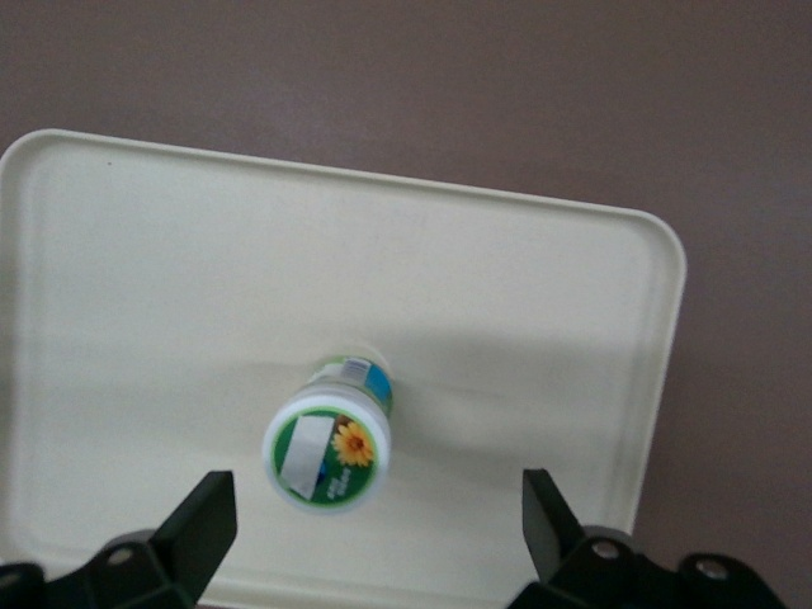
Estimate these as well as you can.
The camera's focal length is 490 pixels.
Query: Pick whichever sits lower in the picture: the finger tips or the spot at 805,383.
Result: the finger tips
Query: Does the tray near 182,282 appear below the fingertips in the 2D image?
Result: no
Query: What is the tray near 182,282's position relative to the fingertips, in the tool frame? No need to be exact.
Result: left: 125 mm, up: 50 mm, forward: 136 mm
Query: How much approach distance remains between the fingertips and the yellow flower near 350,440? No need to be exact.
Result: 51 mm
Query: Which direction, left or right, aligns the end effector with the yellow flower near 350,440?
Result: left
